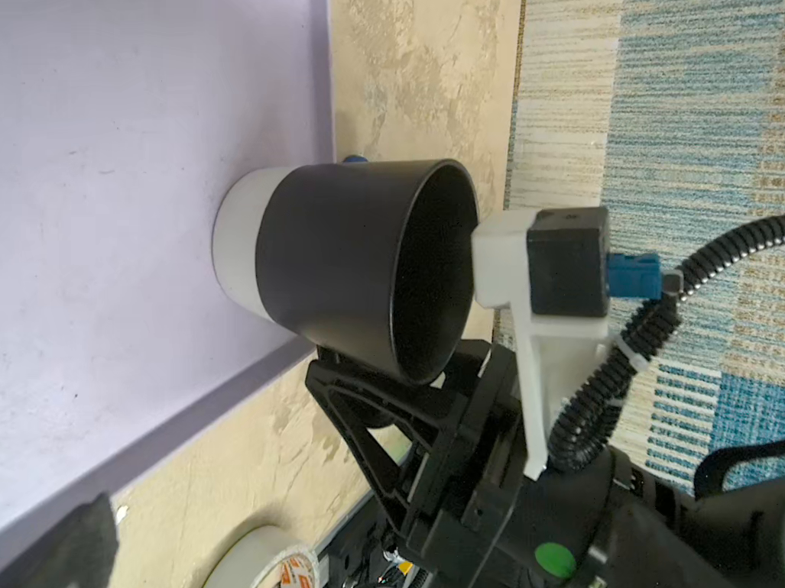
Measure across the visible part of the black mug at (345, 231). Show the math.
True span ≈ 7.3 cm
Opposite edges: (345, 163), (345, 353)
Span in the image = 353 − 163 = 190 px
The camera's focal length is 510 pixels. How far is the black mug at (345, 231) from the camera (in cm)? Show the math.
Distance from the camera = focal length × true span ÷ span in the image = 510 × 7.3 ÷ 190 = 19.6 cm
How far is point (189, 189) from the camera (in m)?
0.226
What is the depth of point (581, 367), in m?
0.175
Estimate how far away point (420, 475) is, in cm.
20.9
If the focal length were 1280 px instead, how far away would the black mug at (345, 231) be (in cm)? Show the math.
Distance from the camera = focal length × true span ÷ span in the image = 1280 × 7.3 ÷ 190 = 49.2 cm
